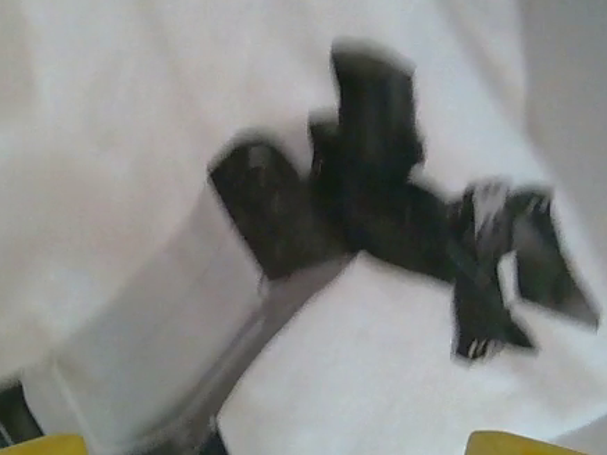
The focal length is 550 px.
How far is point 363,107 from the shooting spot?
0.593ft

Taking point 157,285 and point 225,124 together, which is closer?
point 157,285

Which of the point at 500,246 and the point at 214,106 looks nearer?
the point at 214,106

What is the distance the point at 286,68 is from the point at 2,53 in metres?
0.087

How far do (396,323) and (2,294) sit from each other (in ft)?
0.402

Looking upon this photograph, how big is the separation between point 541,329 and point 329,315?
0.107 m

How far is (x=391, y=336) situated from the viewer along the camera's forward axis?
0.610 feet

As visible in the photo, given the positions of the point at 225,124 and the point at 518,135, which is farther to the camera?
the point at 518,135

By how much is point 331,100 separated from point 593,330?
0.533 feet

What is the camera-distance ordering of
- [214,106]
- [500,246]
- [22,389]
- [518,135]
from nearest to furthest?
[22,389], [214,106], [500,246], [518,135]

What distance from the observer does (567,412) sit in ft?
0.775

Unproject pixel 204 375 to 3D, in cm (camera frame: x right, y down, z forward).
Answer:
(-2.8, 4.1, 15.0)

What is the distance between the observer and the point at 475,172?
0.229 metres

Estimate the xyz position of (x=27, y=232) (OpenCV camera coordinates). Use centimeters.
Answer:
(-6.9, 0.1, 13.2)

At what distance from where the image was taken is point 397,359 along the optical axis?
184mm

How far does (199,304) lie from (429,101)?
0.125 meters

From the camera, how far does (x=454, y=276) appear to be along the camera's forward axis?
190 mm

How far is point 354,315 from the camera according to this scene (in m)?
0.180

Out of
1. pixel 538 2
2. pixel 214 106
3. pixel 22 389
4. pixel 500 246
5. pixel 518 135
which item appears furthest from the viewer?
pixel 538 2

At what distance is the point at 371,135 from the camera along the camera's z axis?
0.180 metres

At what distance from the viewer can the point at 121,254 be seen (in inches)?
5.64

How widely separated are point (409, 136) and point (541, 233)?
73 millimetres

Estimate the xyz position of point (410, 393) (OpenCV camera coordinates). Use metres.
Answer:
(0.037, 0.058, 0.191)
